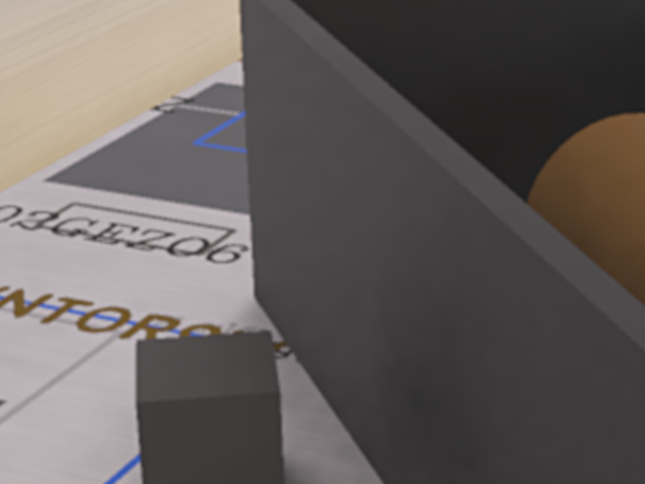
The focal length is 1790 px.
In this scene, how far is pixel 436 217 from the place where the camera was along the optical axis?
458 millimetres

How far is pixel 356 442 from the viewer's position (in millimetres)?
562

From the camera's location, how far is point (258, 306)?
0.660m

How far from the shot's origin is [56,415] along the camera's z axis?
58.8 centimetres

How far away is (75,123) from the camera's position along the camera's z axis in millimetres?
996

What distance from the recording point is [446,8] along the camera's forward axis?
2.092 feet
